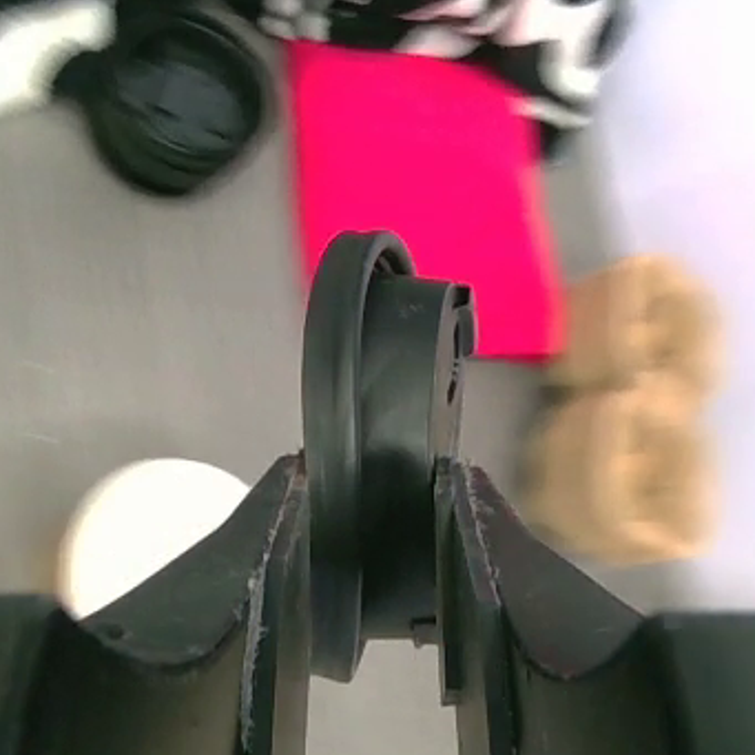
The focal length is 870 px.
gripper opening for the black lid at <180, 102> - 9.9 cm.
measured depth of the black lid at <180, 102> - 44.7 cm.
